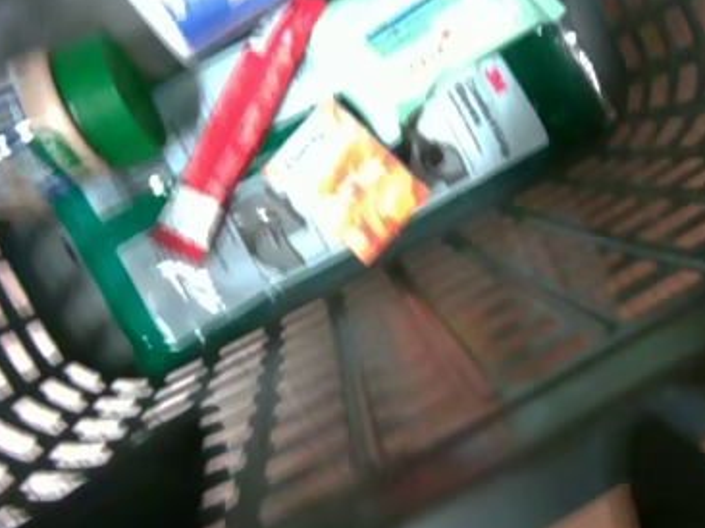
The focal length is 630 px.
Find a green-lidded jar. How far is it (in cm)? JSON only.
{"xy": [47, 110], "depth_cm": 27.8}
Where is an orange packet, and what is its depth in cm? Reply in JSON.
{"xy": [355, 184], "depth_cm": 32.4}
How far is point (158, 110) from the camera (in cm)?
34.4
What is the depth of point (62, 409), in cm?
29.4
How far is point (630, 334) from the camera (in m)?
0.164
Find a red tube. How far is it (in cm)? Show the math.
Pixel: (241, 118)
Edge pixels: (214, 108), (266, 133)
Size in pixels = √((266 − 214)² + (133 − 108)²) = 58 px
Real size ≈ 3.1 cm
Depth = focal length × real size ÷ size in pixels = 630 × 3.1 ÷ 58 = 33.7 cm
